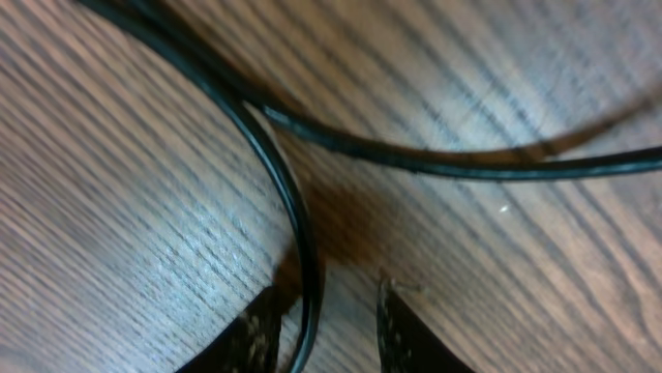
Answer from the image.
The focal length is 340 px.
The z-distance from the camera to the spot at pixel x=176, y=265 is 97 mm.
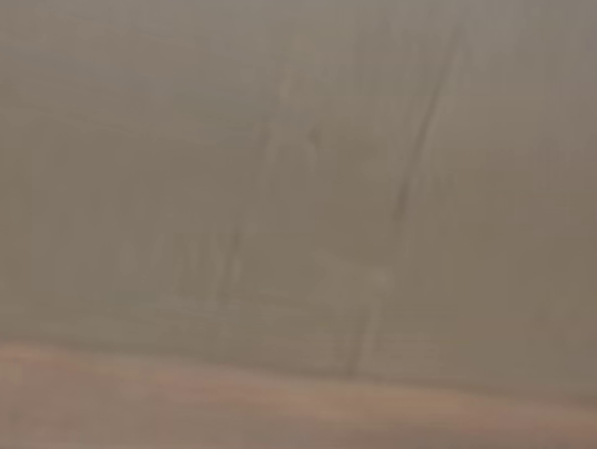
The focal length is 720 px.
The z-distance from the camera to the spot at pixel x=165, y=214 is 638 mm.
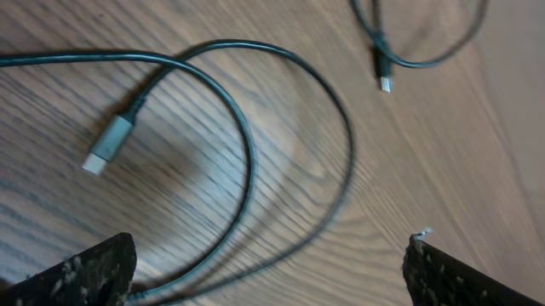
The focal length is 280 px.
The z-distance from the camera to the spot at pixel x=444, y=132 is 311 mm.
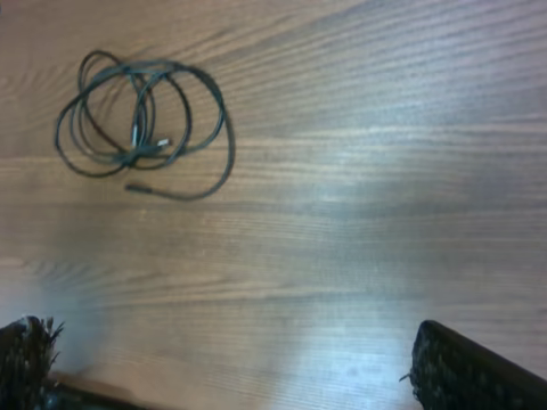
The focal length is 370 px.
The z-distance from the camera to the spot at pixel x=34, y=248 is 542 mm.
